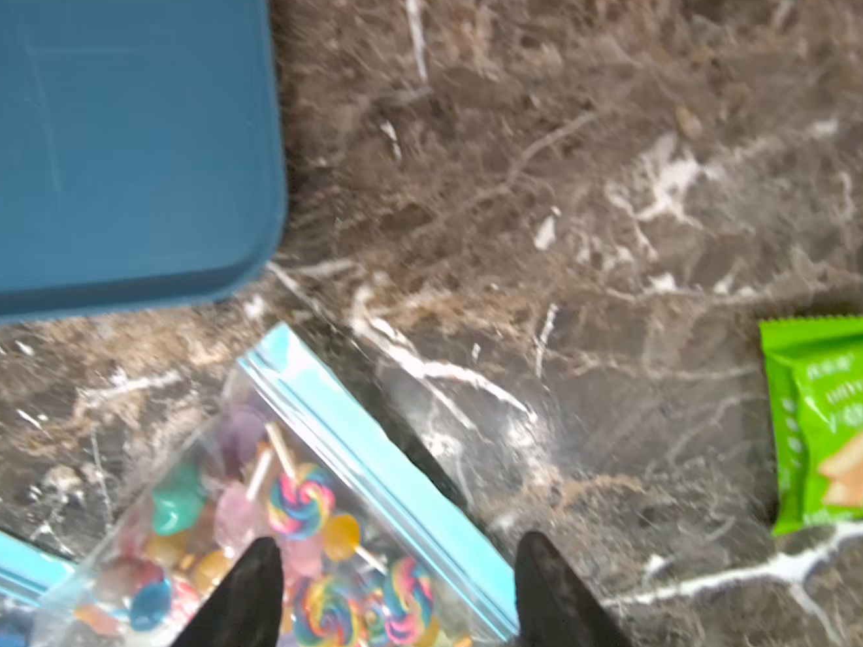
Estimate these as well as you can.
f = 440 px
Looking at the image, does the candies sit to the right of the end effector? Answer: no
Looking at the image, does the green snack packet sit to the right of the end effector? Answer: yes
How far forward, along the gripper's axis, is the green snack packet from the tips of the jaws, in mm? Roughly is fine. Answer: about 60 millimetres
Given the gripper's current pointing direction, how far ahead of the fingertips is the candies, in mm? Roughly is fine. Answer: about 57 millimetres
